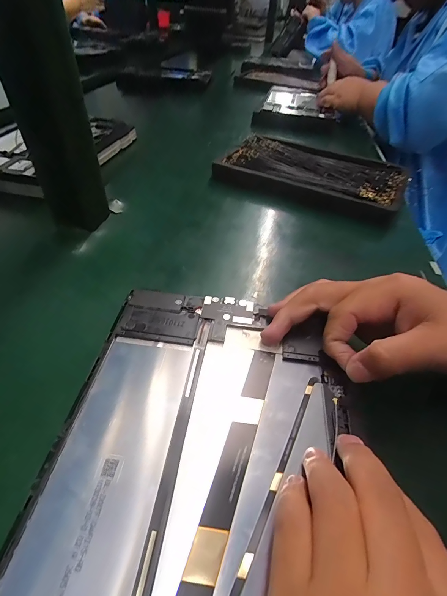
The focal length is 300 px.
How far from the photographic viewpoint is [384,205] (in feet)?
1.162

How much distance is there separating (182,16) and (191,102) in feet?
4.654

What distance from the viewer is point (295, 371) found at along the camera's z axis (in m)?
0.185

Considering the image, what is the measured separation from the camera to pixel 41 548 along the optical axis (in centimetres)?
12.1

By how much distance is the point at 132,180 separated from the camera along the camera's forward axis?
415 mm

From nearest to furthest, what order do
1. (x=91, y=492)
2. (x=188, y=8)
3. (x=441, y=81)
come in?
(x=91, y=492)
(x=441, y=81)
(x=188, y=8)

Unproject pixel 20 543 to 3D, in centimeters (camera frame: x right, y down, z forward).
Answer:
(-8.3, 10.1, 12.2)

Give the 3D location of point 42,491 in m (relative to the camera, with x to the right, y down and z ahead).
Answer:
(-0.082, 0.088, 0.135)

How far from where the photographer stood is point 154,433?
0.506ft

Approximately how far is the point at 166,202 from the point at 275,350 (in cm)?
25.3

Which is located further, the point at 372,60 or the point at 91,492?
the point at 372,60

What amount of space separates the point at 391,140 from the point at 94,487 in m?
0.643

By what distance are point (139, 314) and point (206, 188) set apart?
248 millimetres

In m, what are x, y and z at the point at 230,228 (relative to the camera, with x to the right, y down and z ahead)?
(0.008, -0.079, 0.342)

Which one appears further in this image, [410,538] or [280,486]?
[280,486]

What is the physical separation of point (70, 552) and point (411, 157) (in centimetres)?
69.4

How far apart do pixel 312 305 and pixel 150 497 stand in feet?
0.445

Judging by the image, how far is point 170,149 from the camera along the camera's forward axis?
984mm

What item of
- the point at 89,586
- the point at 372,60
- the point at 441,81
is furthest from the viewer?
the point at 372,60

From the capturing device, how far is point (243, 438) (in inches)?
6.00

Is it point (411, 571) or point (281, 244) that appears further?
point (281, 244)

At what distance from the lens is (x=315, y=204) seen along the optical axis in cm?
36.5

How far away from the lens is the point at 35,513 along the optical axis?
12.9cm
